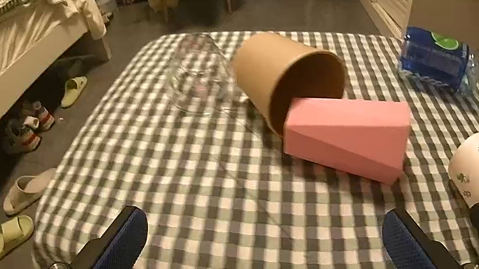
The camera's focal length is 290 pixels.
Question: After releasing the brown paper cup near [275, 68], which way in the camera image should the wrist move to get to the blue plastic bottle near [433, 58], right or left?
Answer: right

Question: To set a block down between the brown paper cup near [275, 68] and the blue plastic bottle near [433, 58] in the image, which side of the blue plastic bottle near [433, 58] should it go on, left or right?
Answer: left

